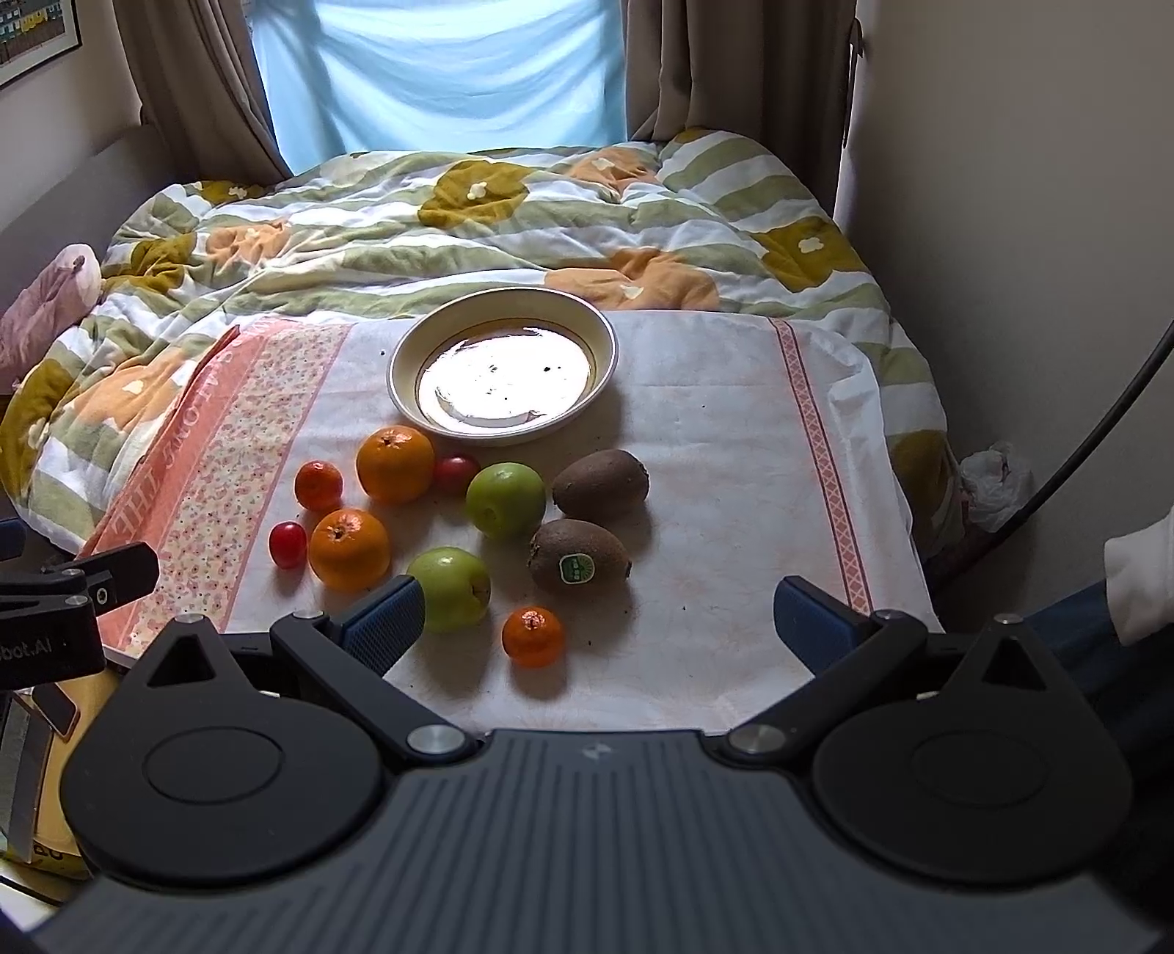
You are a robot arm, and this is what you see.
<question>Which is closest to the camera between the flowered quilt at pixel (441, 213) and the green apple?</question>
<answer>green apple</answer>
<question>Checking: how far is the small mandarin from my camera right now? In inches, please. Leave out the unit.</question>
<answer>11.9</answer>
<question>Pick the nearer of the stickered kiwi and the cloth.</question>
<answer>stickered kiwi</answer>
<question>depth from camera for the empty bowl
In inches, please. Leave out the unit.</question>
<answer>18.7</answer>
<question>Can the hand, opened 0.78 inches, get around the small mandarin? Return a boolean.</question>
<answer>false</answer>
